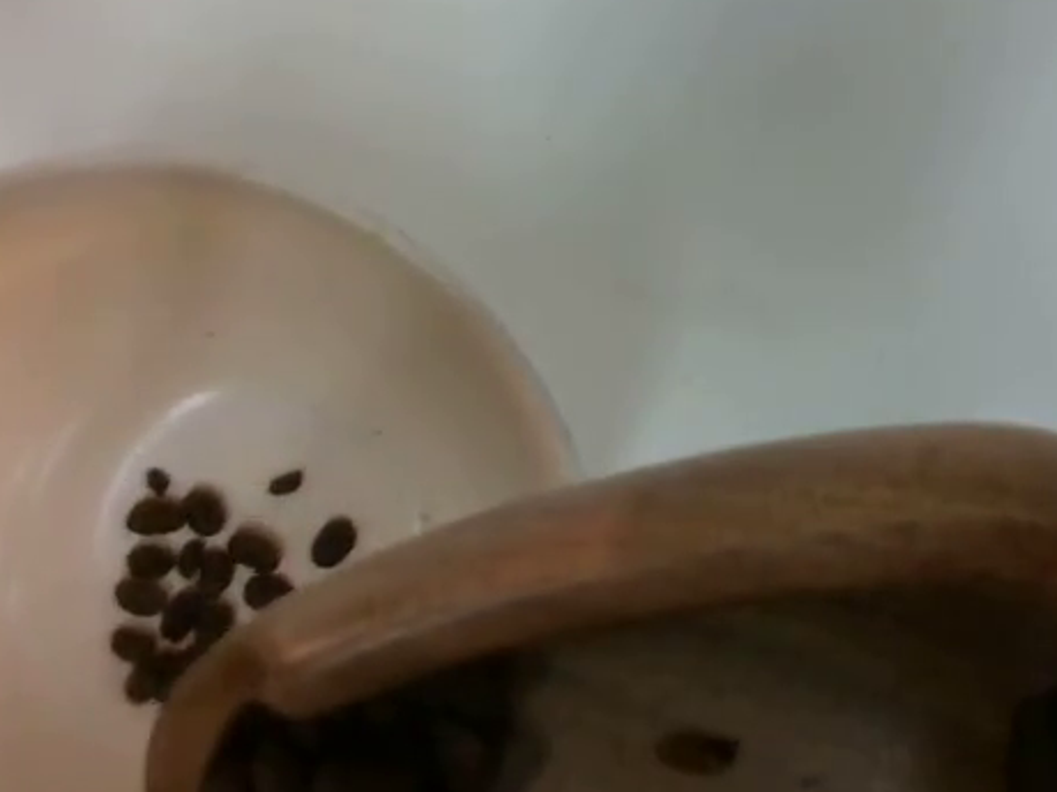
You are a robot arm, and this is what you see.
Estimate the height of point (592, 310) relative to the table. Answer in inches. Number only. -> 0.0
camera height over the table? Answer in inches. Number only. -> 12.8
